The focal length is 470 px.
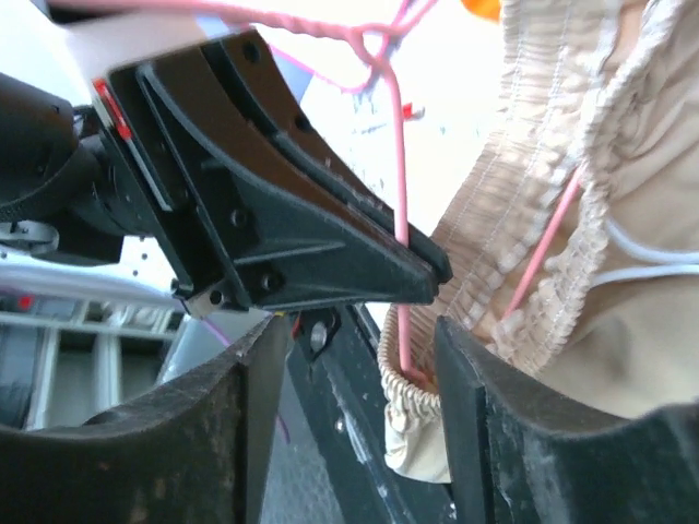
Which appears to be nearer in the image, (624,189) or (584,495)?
(584,495)

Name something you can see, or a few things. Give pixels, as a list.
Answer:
- waistband (524, 251)

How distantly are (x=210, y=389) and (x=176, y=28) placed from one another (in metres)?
0.149

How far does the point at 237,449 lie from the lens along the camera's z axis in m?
0.101

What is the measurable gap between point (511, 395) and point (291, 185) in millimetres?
114

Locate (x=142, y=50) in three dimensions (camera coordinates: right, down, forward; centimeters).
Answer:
(-7.4, -7.6, 17.4)

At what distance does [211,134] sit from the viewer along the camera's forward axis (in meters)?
0.163

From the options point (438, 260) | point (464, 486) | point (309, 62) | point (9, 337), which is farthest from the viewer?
point (9, 337)

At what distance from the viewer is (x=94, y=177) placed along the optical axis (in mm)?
227

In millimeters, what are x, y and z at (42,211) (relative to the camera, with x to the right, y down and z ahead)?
(-141, -23, 225)

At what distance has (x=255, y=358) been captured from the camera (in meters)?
0.115

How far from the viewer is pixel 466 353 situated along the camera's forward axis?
0.351 feet

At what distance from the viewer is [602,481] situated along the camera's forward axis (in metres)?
0.045

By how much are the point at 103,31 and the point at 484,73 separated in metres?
0.317

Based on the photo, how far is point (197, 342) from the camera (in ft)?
2.944

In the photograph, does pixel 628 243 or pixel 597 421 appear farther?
pixel 628 243

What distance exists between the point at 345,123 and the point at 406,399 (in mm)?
450

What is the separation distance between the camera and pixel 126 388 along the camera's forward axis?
8.811 feet
